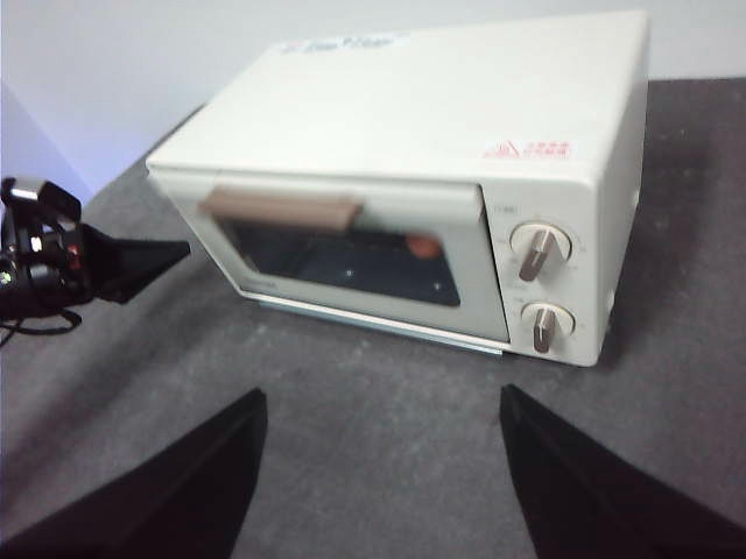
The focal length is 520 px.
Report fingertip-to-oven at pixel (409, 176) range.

22.3 cm.

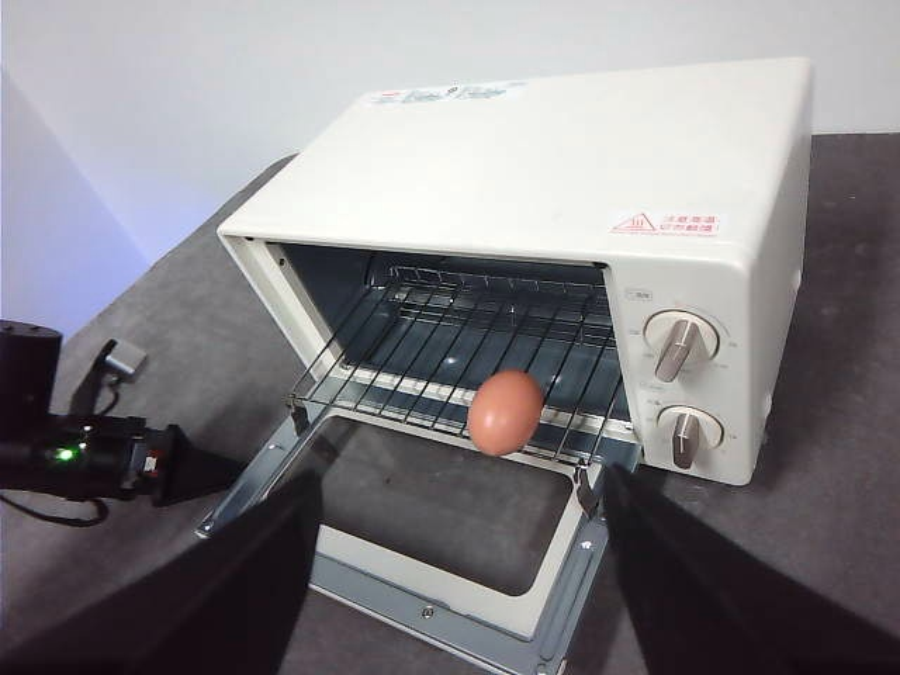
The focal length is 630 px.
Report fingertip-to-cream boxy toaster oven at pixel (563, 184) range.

27.2 cm.

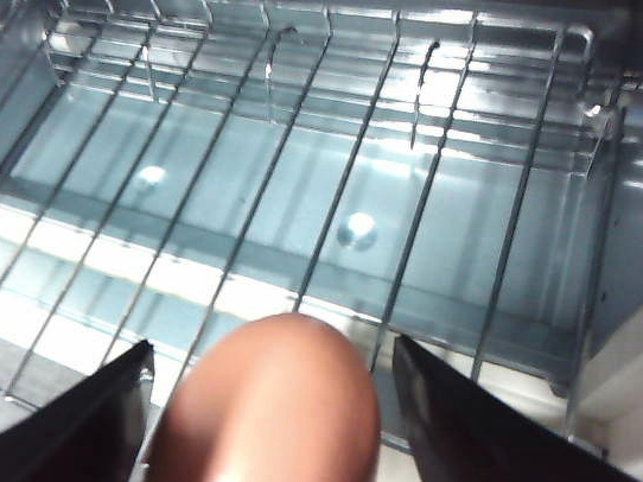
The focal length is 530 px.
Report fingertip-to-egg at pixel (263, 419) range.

2.9 cm.

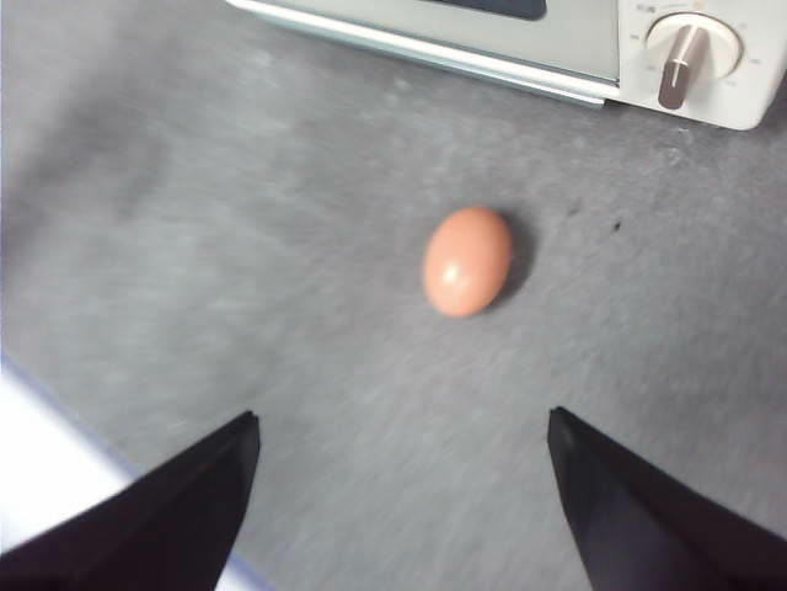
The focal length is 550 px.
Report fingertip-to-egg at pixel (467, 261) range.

16.4 cm.

